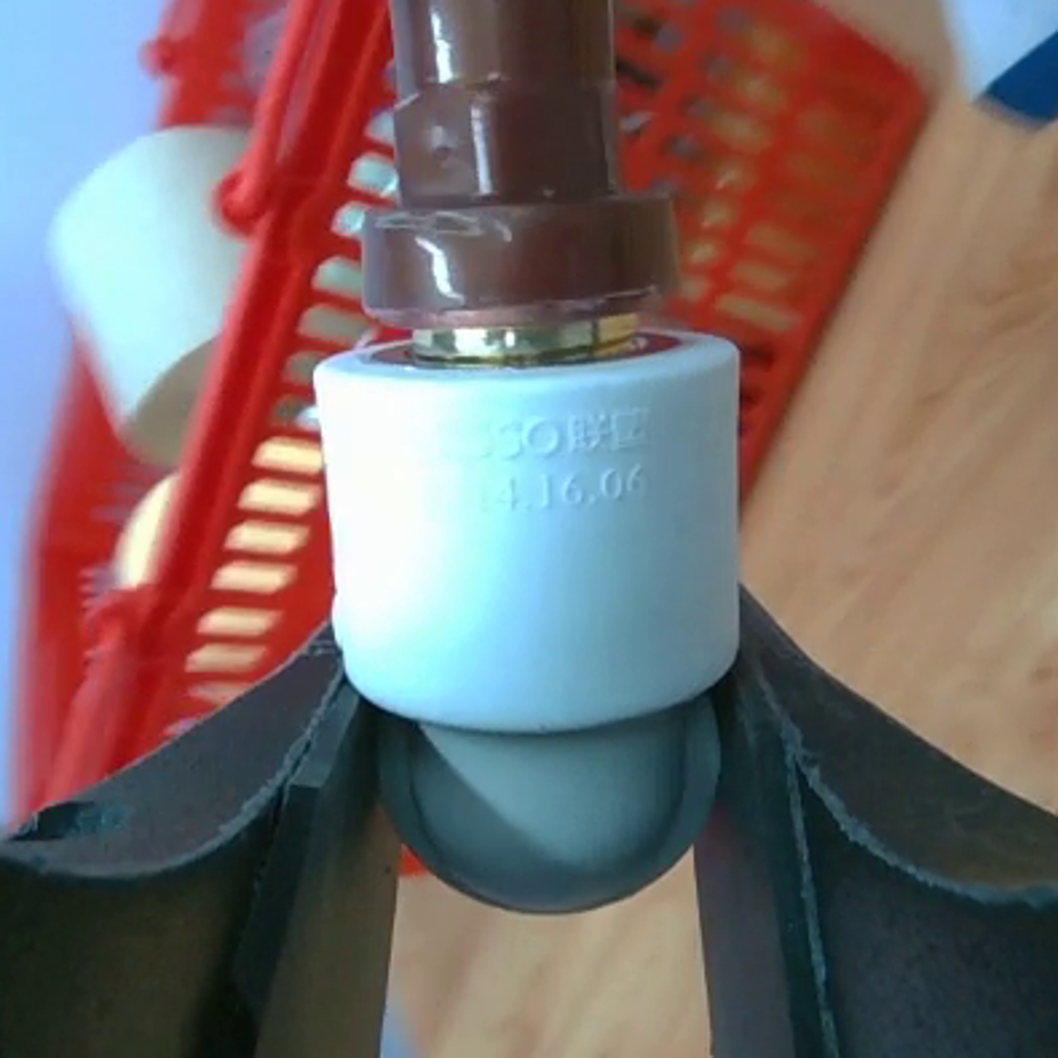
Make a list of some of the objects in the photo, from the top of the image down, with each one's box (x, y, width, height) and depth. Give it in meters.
1. white cylindrical container: [51, 129, 198, 340], 0.474 m
2. white cylindrical container: [316, 332, 423, 402], 0.094 m

